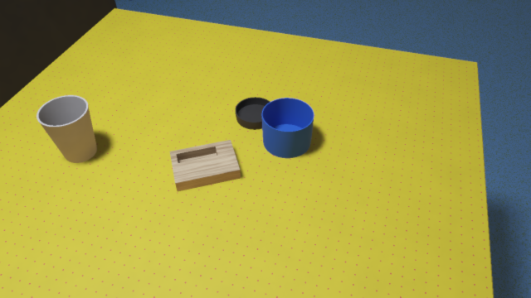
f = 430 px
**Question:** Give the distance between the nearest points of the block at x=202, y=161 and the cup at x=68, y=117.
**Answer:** 15.2 cm.

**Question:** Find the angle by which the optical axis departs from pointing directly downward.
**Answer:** 45°.

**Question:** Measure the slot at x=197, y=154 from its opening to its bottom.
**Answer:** 1.8 cm.

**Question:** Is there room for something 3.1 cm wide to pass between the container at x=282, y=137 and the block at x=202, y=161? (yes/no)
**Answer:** Yes.

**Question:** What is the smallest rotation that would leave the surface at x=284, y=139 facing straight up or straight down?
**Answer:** 89°.

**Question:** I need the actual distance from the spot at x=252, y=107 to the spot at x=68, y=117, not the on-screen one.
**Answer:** 37.4 cm.

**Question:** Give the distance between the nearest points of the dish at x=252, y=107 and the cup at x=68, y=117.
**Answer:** 28.3 cm.

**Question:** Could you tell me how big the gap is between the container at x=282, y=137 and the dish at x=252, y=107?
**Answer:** 0.9 cm.

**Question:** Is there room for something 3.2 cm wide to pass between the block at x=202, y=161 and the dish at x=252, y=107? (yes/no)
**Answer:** Yes.

